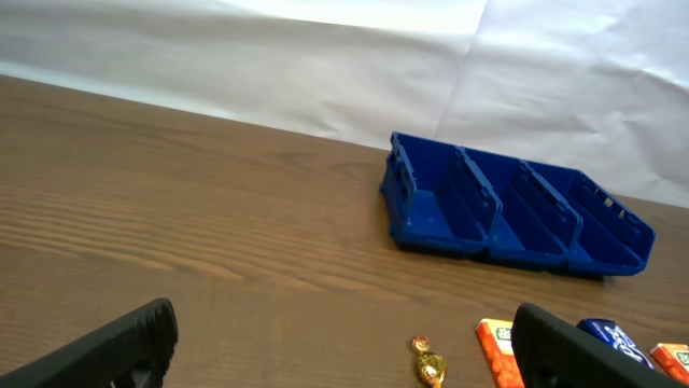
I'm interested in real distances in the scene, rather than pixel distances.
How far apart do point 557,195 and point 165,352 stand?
0.446m

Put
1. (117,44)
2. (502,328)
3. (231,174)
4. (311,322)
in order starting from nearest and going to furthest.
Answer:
(311,322), (502,328), (231,174), (117,44)

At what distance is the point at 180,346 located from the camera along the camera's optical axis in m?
0.246

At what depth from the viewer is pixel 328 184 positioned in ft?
1.573

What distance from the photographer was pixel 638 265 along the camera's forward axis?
1.294ft

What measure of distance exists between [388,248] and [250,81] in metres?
0.343

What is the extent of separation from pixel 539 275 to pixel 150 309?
43.7 cm

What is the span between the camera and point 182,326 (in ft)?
0.849

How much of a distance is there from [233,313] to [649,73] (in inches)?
27.71

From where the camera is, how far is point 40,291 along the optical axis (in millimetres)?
257

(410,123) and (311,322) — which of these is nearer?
(311,322)

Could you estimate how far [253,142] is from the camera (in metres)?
0.533

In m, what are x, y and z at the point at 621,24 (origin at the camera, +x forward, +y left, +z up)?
(0.511, -0.421, 0.252)

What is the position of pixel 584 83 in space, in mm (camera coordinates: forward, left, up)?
(557, -398, 179)

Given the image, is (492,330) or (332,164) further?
(332,164)

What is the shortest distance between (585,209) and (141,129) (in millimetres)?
627

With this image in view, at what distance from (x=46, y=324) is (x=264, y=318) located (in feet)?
0.484

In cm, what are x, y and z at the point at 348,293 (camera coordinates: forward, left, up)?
(32.3, -1.1, -9.1)

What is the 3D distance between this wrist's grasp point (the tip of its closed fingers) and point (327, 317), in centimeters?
21.0

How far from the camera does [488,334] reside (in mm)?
302

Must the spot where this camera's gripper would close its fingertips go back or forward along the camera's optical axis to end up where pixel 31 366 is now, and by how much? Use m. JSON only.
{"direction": "back", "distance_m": 0.032}

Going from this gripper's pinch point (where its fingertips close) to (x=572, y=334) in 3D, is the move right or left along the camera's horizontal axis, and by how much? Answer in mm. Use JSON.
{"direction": "right", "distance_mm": 50}

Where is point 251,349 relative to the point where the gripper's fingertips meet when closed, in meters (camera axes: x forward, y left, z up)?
(0.159, 0.063, -0.078)

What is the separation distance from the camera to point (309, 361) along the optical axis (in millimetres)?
257

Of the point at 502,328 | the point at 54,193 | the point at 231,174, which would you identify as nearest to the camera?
the point at 502,328

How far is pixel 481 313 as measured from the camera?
33.9cm

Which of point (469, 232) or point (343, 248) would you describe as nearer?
point (343, 248)
